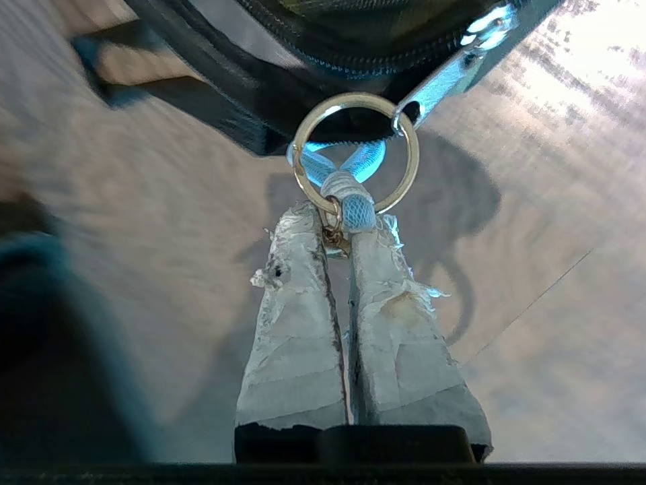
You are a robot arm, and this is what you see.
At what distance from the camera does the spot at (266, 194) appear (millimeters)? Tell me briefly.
The scene depth at the spot at (266, 194) is 322 mm.

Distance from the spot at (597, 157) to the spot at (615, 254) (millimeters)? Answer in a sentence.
A straight line from the spot at (615, 254) to the spot at (597, 157) would be 59 mm long.

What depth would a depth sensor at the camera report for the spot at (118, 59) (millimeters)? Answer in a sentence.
Measured from the camera, the spot at (118, 59) is 322 mm away.

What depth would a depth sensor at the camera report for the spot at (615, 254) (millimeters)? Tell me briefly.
The spot at (615, 254) is at a depth of 264 mm.

